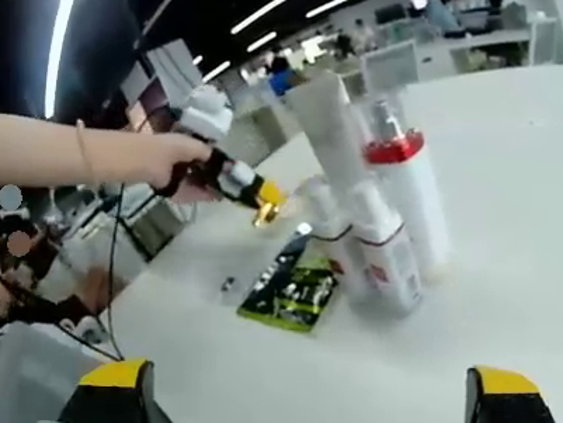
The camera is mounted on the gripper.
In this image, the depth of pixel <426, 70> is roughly 191.5 cm.
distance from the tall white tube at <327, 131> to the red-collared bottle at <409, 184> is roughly 7.3 cm
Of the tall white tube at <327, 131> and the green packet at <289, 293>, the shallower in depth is the tall white tube.
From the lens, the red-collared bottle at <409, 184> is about 19.0 cm away.
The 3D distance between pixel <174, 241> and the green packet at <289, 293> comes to 44.6 cm.
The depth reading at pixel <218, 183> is 37.6 cm.
